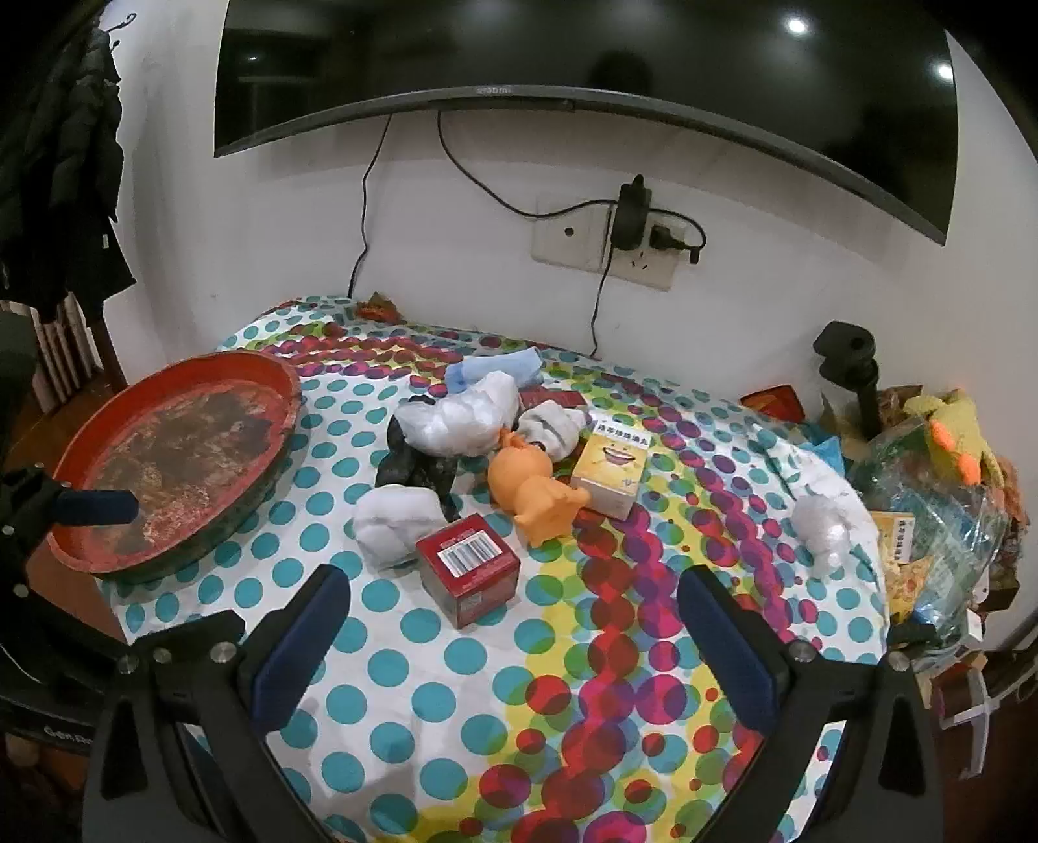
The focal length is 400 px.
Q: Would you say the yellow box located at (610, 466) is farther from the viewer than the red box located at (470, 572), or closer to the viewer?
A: Farther.
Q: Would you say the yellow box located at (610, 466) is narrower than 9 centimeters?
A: Yep.
